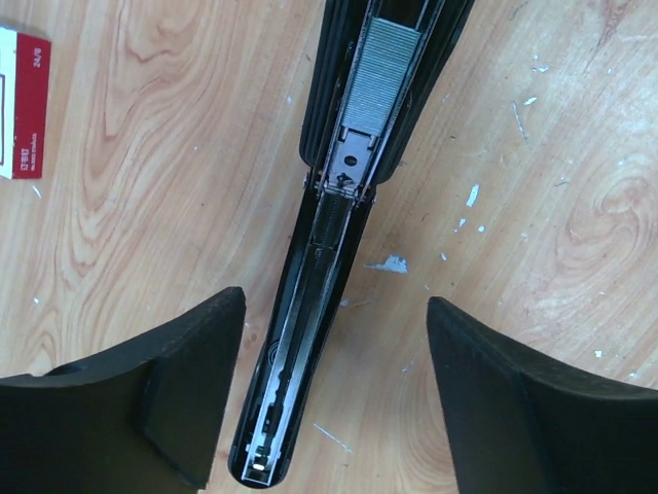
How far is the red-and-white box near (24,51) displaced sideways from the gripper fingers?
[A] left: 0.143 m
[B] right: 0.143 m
A
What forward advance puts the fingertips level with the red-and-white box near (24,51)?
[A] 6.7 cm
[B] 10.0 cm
B
